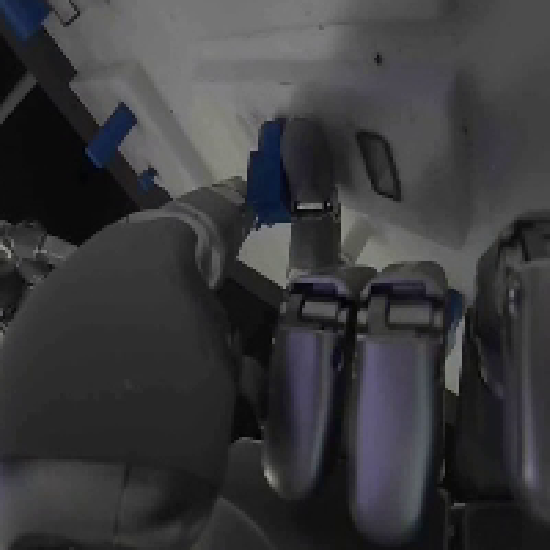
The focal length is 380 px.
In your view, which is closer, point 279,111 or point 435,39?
point 435,39

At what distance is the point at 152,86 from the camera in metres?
0.203

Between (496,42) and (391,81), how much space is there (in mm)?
29

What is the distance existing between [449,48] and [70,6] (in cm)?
16.5

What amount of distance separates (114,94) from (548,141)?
0.782ft

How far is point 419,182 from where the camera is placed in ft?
0.343

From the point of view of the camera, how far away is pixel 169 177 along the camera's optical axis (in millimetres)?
276

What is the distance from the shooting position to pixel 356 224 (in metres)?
0.159

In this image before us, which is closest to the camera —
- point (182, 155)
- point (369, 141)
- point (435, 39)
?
point (435, 39)

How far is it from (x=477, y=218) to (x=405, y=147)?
33 millimetres

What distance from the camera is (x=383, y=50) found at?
89mm

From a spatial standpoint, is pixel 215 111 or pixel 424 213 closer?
pixel 424 213

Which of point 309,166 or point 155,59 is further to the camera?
point 155,59

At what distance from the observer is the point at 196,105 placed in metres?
0.187

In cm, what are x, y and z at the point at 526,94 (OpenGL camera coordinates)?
(5.7, 3.1, -6.9)

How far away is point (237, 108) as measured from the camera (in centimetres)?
14.4

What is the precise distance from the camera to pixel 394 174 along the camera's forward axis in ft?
0.360

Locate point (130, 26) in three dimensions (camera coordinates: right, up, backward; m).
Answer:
(-0.074, 0.101, -0.166)

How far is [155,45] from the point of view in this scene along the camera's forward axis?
166 millimetres

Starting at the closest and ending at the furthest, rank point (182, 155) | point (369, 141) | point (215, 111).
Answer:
point (369, 141), point (215, 111), point (182, 155)

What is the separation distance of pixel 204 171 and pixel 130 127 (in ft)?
0.179

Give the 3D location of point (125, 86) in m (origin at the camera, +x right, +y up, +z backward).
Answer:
(-0.089, 0.089, -0.200)
